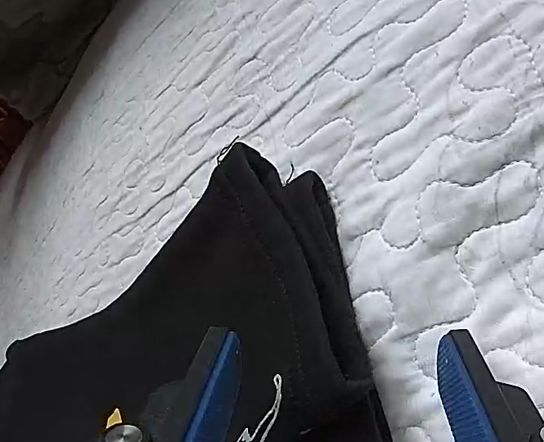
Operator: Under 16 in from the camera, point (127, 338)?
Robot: Yes
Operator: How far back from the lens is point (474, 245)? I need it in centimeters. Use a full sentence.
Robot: Seen from the camera, point (474, 245) lies at a depth of 12.6 cm.
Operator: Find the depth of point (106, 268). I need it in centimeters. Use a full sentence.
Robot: The z-distance from the camera to point (106, 268) is 28.6 cm.
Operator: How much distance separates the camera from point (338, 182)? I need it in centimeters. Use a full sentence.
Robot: Measured from the camera, point (338, 182) is 16.6 cm away.
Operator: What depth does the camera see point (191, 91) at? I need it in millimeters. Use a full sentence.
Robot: The distance between the lens and point (191, 91) is 249 mm.
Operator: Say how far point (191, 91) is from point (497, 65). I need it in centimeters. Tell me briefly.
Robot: Straight-line distance, point (191, 91) to point (497, 65): 16.3 cm.
